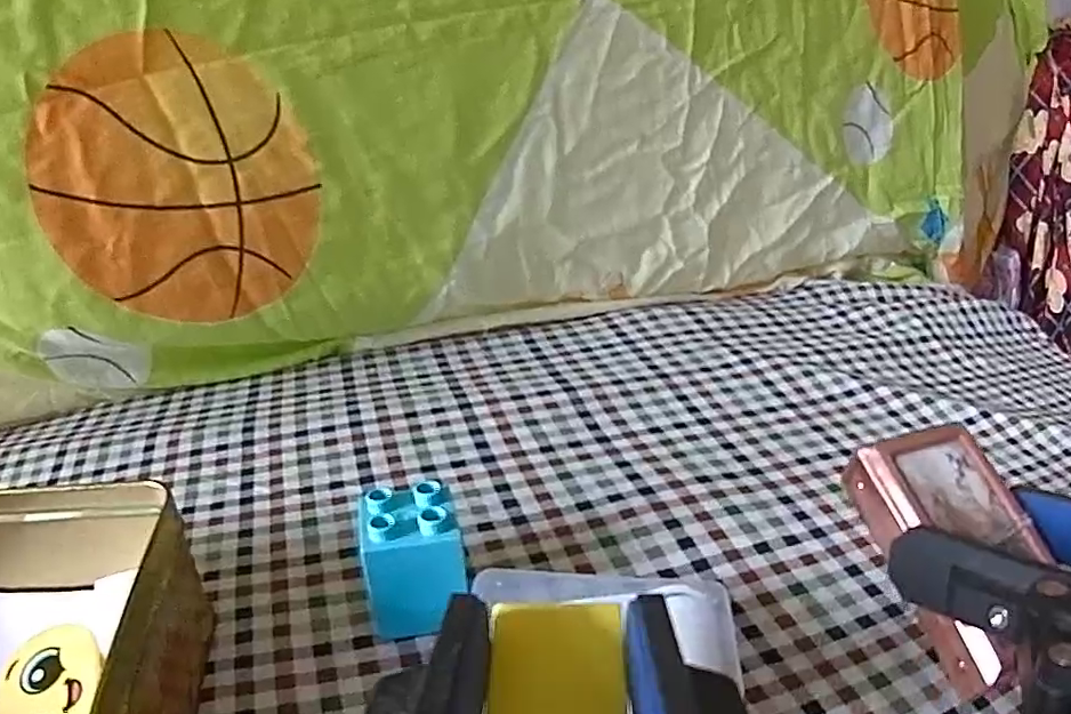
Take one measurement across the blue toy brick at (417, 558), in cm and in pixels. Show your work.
Actual size ≈ 3.2 cm
Endpoints: (361, 570), (465, 549)
Size in the image = √((465 − 361)² + (570 − 549)²) = 106 px
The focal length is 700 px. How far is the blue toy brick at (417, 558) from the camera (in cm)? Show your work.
Distance from the camera = focal length × actual size / size in the image = 700 × 3.2 / 106 = 21.1 cm
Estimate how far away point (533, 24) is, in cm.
33.4
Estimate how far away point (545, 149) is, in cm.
37.3
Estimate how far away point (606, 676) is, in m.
0.119
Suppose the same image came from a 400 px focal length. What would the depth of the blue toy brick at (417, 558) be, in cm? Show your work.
Distance from the camera = focal length × actual size / size in the image = 400 × 3.2 / 106 = 12.1 cm
